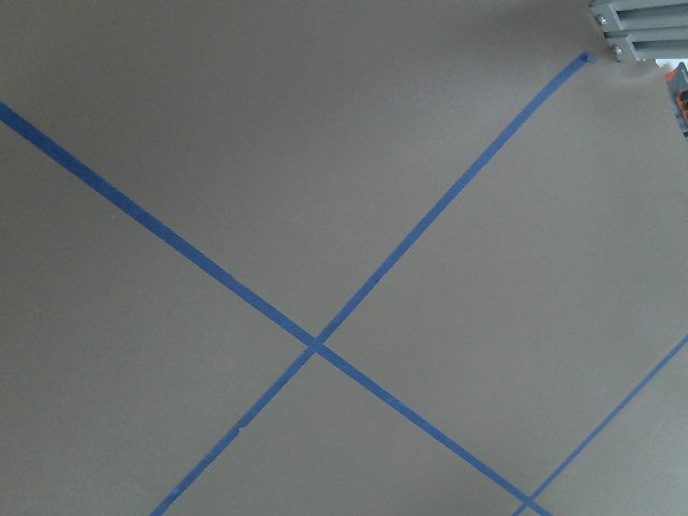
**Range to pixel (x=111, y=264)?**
Approx. 36.7 cm

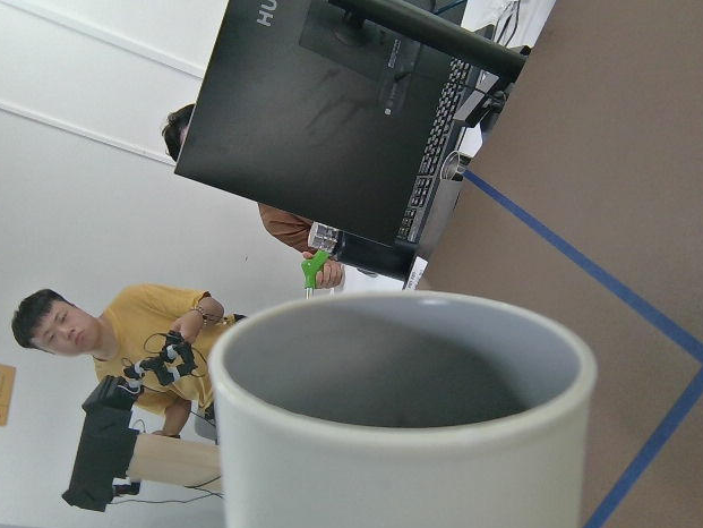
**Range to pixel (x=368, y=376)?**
Approx. 15.8 cm

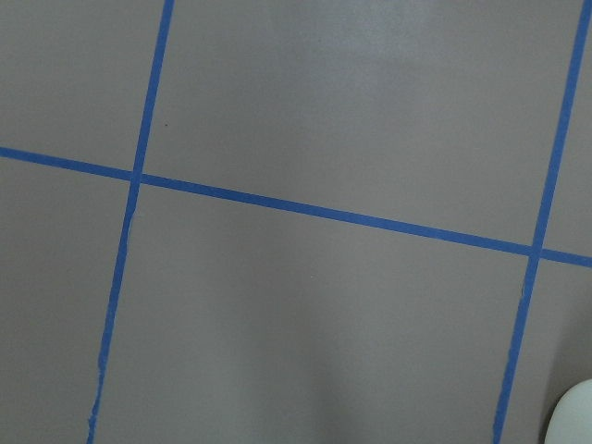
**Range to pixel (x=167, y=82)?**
Approx. 42.7 cm

